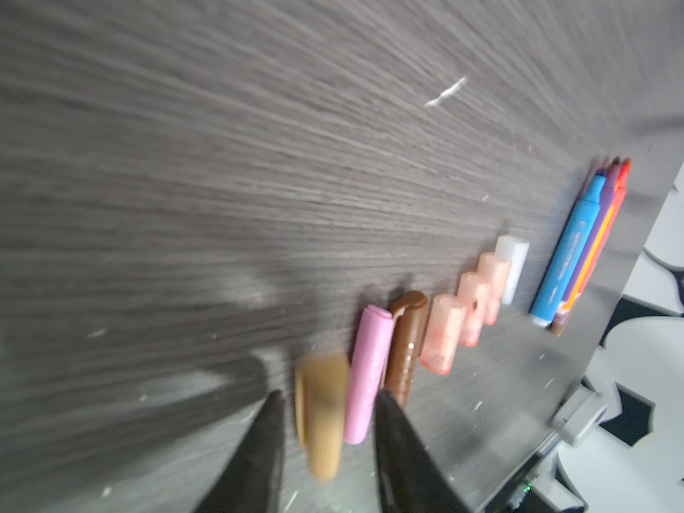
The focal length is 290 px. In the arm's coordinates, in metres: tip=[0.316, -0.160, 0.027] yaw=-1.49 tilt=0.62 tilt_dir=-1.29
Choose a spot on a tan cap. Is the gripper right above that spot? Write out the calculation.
Tan cap: pixel (322, 417)
Going straight down, the gripper lands at: (316, 398)
Offset right in the image ≈ 0.000 m
Offset up in the image ≈ -0.007 m
Image right, in the arm's axes = (cos(yaw), sin(yaw)) = (cos(-1.49), sin(-1.49)) = (0.081, -0.997)
Image up, in the arm's axes = (-sin(yaw), cos(yaw)) = (0.997, 0.081)
Move = offset right · image right + offset up · image up = 0.000 · (0.081, -0.997) + (-0.007) · (0.997, 0.081) = (-0.007, -0.001) m
Goal = tip + move = (0.316, -0.160) + (-0.007, -0.001) = (0.309, -0.161) m
Distance to move = √((-0.007)² + (-0.001)²) = 0.007 m
Lined up (within 0.02 m)? 0.007 < 0.02, so yes
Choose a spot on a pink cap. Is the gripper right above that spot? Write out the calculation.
Pink cap: pixel (364, 377)
Going straight down, the gripper lands at: (316, 398)
Offset right in the image ≈ 0.023 m
Offset up in the image ≈ -0.005 m (measured parallel to the ground, though from here the point appears above the landing spot)
Image right, in the arm's axes = (cos(yaw), sin(yaw)) = (cos(-1.49), sin(-1.49)) = (0.081, -0.997)
Image up, in the arm's axes = (-sin(yaw), cos(yaw)) = (0.997, 0.081)
Move = offset right · image right + offset up · image up = 0.023 · (0.081, -0.997) + (-0.005) · (0.997, 0.081) = (-0.003, -0.023) m
Goal = tip + move = (0.316, -0.160) + (-0.003, -0.023) = (0.313, -0.183) m
Distance to move = √((-0.003)² + (-0.023)²) = 0.023 m
Lined up (within 0.02 m)? 0.023 ≥ 0.02, so no
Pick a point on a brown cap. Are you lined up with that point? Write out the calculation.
Brown cap: pixel (406, 342)
Going straight down, the gripper lands at: (316, 398)
Offset right in the image ≈ 0.047 m
Offset up in the image ≈ 0.000 m
Image right, in the arm's axes = (cos(yaw), sin(yaw)) = (cos(-1.49), sin(-1.49)) = (0.081, -0.997)
Image up, in the arm's axes = (-sin(yaw), cos(yaw)) = (0.997, 0.081)
Move = offset right · image right + offset up · image up = 0.047 · (0.081, -0.997) + 0.000 · (0.997, 0.081) = (0.004, -0.047) m
Goal = tip + move = (0.316, -0.160) + (0.004, -0.047) = (0.320, -0.207) m
Distance to move = √(0.004² + (-0.047)²) = 0.047 m
Lined up (within 0.02 m)? 0.047 ≥ 0.02, so no
